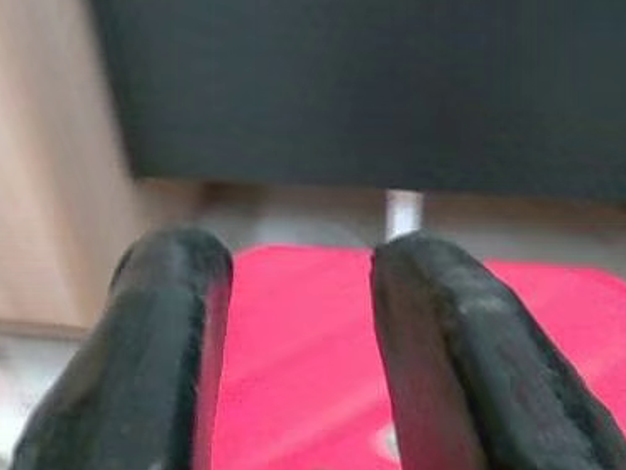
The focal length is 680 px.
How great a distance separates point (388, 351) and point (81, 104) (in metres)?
0.762

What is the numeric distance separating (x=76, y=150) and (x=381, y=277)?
75.0cm

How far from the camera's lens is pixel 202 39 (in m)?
0.799

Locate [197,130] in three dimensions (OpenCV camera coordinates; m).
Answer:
(-0.147, -0.132, 0.863)

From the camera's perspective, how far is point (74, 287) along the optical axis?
0.822 metres

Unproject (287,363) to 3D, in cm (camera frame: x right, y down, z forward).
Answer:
(-1.2, 6.3, 33.0)

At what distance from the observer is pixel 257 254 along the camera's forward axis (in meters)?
0.402

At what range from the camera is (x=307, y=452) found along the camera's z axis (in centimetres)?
28.5

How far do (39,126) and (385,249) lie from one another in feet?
2.243

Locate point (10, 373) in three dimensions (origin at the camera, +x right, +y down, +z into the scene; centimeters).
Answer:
(-42.4, 19.3, 91.9)

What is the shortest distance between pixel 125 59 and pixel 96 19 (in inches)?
2.13

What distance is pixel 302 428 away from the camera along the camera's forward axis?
296 mm

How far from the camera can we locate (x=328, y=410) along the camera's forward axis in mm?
304

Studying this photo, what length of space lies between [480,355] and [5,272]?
85.9 centimetres

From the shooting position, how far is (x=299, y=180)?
0.886 m

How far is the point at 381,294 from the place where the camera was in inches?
3.79

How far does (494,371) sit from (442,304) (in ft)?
0.036

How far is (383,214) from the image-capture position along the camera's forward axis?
120.4cm
